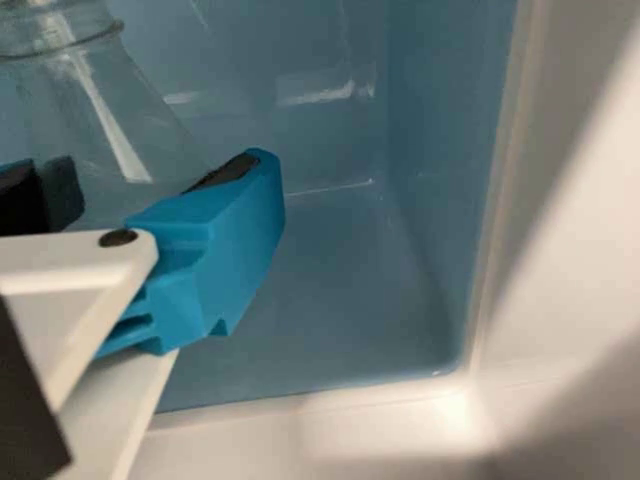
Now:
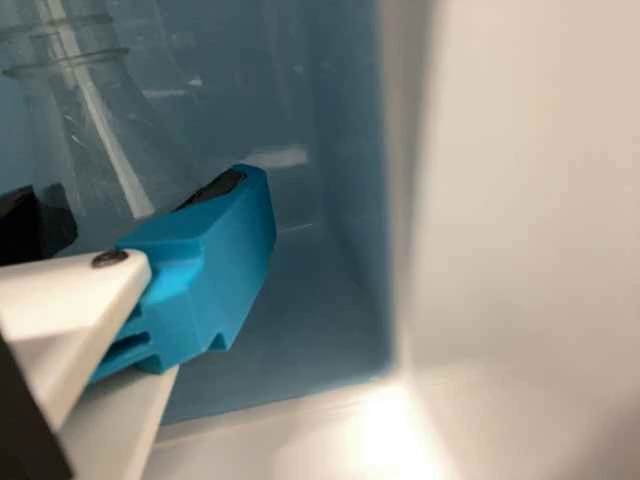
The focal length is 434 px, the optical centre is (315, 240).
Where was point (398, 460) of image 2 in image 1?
out of view
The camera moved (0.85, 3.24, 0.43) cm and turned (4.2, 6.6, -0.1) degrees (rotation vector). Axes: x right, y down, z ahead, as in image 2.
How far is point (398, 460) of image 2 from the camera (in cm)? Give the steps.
Match in image 1: out of view, so can't triangulate
Estimated depth ≈ 11.2 cm
